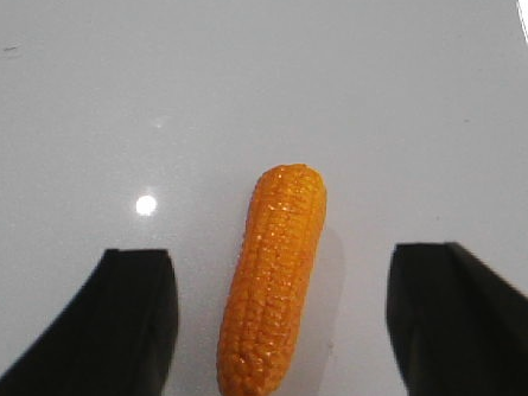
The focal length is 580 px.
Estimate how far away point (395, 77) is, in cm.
44.3
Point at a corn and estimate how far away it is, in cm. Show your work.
Pixel: (288, 203)
Edges: (232, 281), (304, 298)
Size in the image = sqrt((304 - 232)^2 + (298 - 281)^2) = 74 px
Real size: about 3.8 cm
Distance from the camera = focal length * real size / size in the image = 580 * 3.8 / 74 = 29.8 cm
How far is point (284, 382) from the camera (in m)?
0.308
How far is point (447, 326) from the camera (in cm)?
9.2
